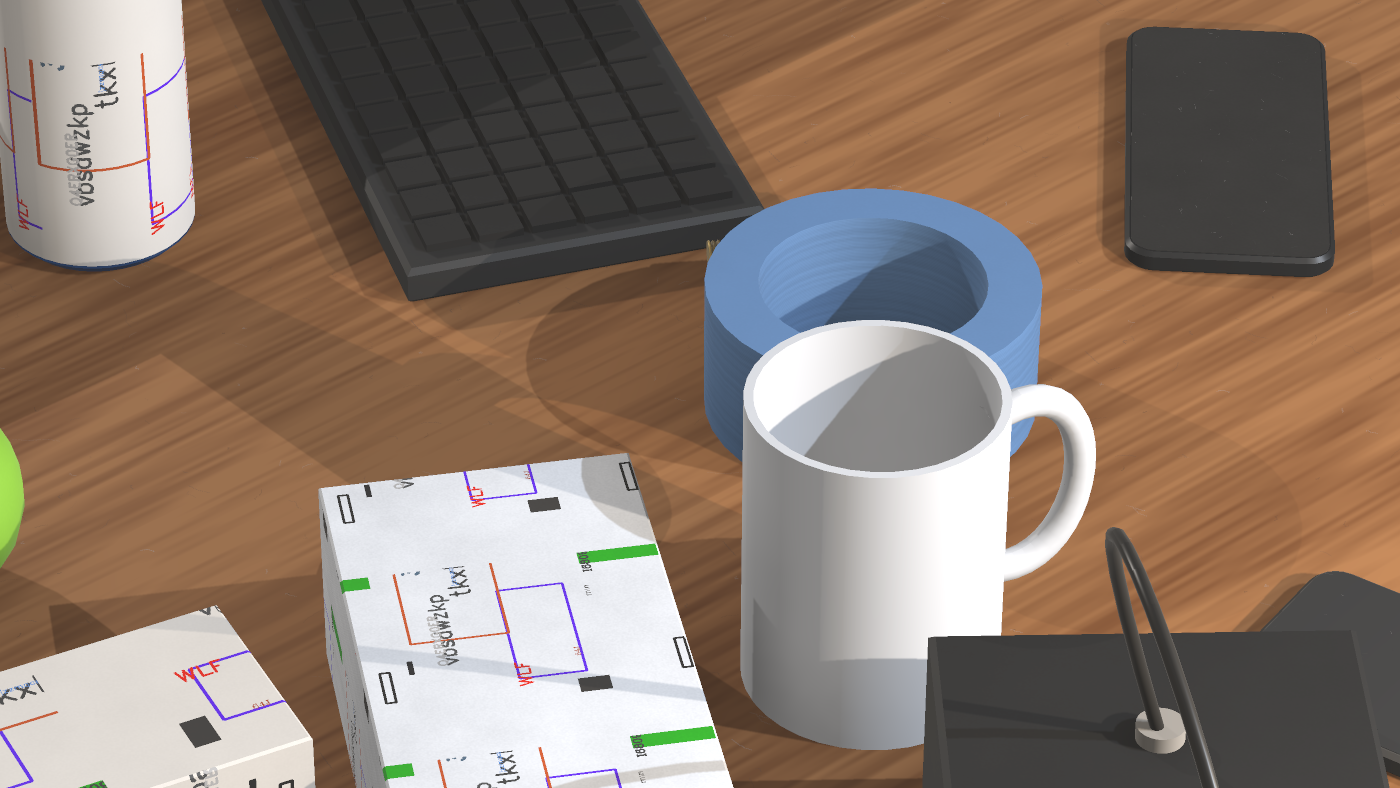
The distance from the camera to the phone at (1227, 153) is 1.81 m.
The spot at (292, 337) sits 1.73 m from the camera.
The distance separating the phone at (1227, 153) and the mug at (882, 537) is roughly 0.36 m.
Seen from the camera, of the mug at (882, 537) and the spot at (406, 0) the further one is the spot at (406, 0).
The scene depth at the spot at (68, 706) is 1.45 m.
